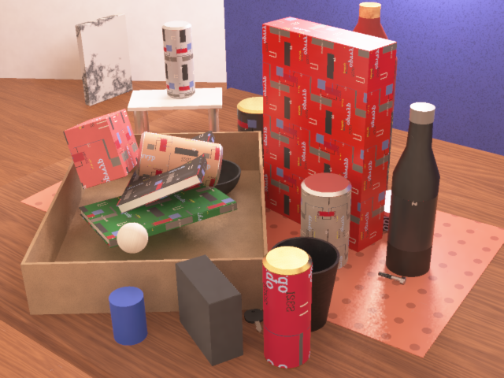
In this photo, of the box at (x=102, y=148) and the cylinder at (x=128, y=315), the more distant one is the box.
Comparing the can at (x=287, y=306) with the point at (x=425, y=248), the nearer to the camera is the can at (x=287, y=306).
The distance of the cylinder at (x=128, y=315) from the can at (x=287, y=306) is about 0.193 m.
